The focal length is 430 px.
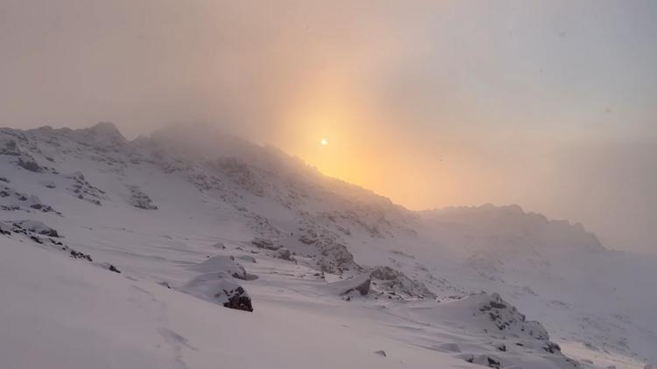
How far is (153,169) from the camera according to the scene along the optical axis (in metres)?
50.6

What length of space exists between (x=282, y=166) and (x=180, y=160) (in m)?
17.9

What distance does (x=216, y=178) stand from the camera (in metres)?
52.1

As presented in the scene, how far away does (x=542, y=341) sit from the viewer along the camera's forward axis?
14.7m

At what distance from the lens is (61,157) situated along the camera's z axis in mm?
42406

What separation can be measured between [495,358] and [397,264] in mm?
33779

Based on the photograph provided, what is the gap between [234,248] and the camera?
25.5 m

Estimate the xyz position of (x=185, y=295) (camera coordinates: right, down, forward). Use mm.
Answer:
(-2851, 2206, 8555)

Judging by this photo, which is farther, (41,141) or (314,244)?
(41,141)

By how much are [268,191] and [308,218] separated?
7226 mm

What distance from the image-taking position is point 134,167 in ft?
161

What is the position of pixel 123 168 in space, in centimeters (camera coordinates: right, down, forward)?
(-2259, -179, 4747)

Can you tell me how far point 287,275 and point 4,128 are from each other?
37662 millimetres

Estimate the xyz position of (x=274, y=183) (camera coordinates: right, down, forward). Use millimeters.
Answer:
(-7332, -179, 58500)

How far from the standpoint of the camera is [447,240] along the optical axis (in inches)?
2751

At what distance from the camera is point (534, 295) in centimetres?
5200

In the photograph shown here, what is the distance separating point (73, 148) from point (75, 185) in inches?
676

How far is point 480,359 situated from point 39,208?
893 inches

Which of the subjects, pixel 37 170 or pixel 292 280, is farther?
pixel 37 170

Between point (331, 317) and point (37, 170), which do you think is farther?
point (37, 170)

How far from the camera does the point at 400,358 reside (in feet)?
27.9

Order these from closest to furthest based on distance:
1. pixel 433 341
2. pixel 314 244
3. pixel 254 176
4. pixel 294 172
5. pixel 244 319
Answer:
pixel 244 319 → pixel 433 341 → pixel 314 244 → pixel 254 176 → pixel 294 172

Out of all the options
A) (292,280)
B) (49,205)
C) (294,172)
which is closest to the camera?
(292,280)
